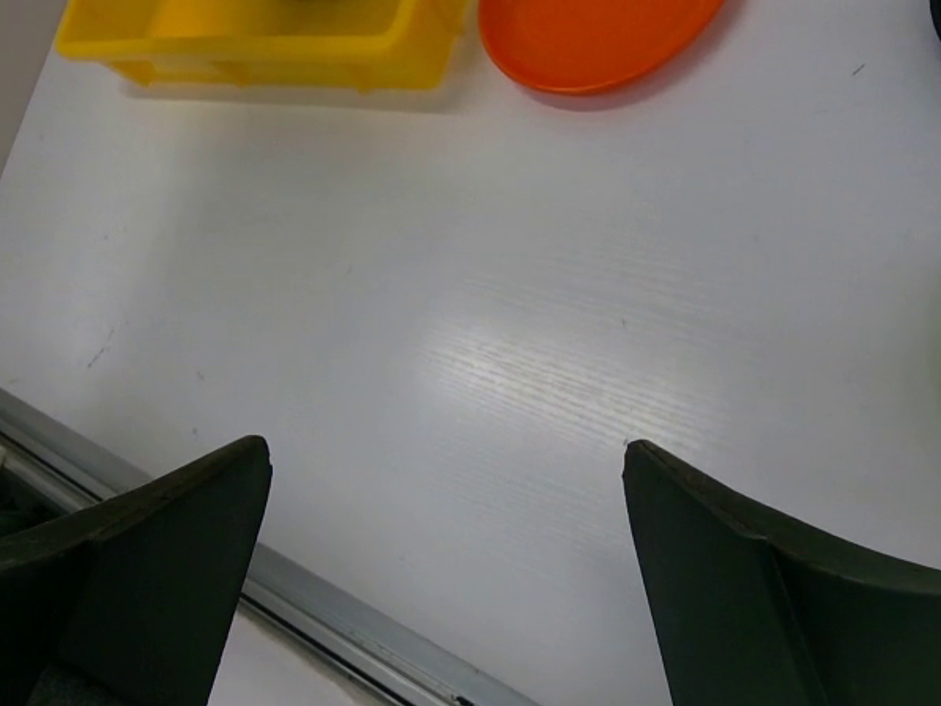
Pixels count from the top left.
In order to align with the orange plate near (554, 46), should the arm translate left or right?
right
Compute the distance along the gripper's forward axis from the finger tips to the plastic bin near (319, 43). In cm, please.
31.2
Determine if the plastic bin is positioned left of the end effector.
Yes.
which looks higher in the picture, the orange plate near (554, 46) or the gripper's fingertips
The orange plate near (554, 46).
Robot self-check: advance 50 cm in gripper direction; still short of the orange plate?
No.
